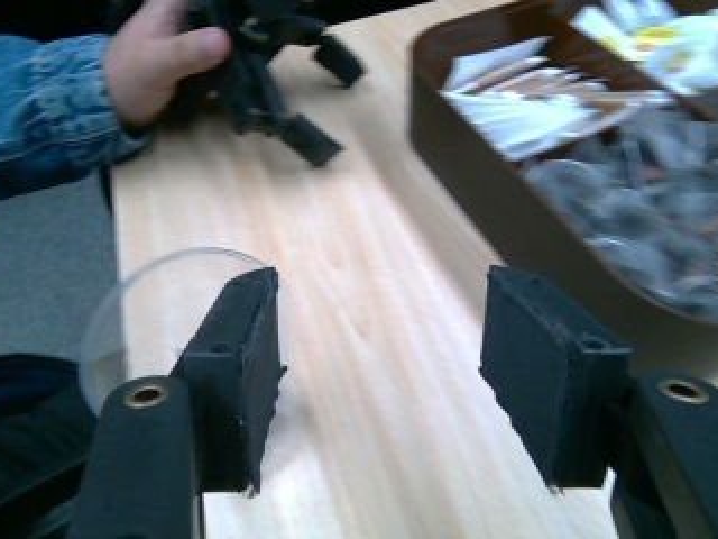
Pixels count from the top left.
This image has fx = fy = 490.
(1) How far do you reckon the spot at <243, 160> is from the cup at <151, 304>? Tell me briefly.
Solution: It comes to 187 mm.
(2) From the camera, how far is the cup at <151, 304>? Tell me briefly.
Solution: The cup at <151, 304> sits about 179 mm away.
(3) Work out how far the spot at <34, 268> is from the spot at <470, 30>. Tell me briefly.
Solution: About 1190 mm.
